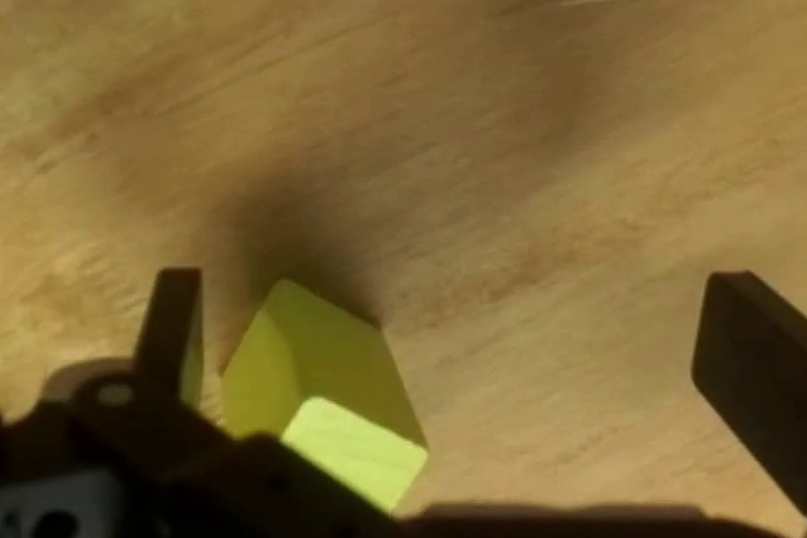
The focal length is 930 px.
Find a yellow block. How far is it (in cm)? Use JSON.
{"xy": [311, 375], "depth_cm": 15.8}
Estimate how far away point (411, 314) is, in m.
0.19
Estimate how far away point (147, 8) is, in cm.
15.3
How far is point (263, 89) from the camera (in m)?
0.16
